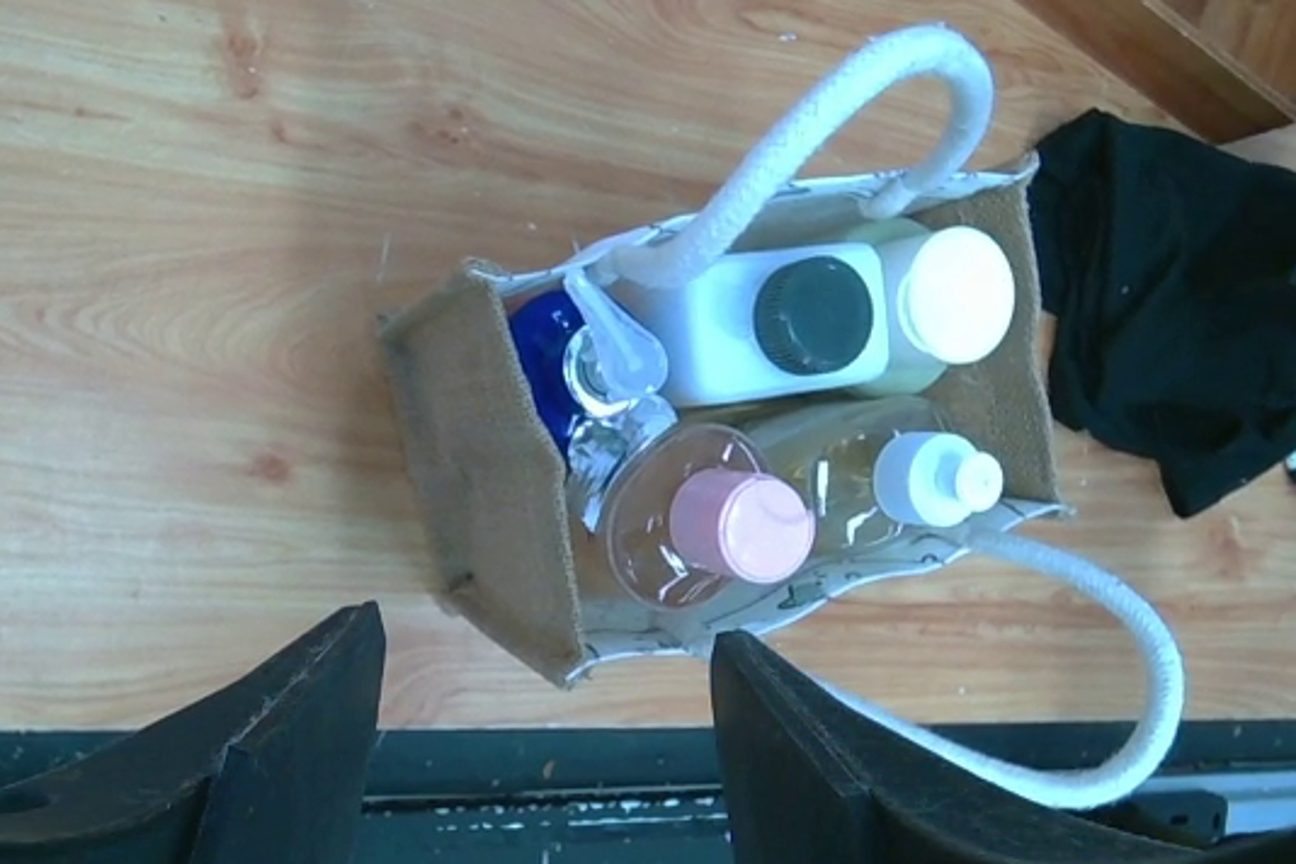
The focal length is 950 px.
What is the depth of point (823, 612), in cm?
50.9
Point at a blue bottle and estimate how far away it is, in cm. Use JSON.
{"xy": [540, 353], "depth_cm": 29.9}
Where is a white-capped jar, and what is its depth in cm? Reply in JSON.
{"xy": [955, 294], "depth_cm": 32.7}
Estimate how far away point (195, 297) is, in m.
0.391
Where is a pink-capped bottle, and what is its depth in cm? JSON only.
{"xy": [739, 523], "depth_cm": 25.5}
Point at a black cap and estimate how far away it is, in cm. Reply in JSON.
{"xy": [789, 324], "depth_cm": 28.1}
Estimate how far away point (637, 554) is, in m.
0.288
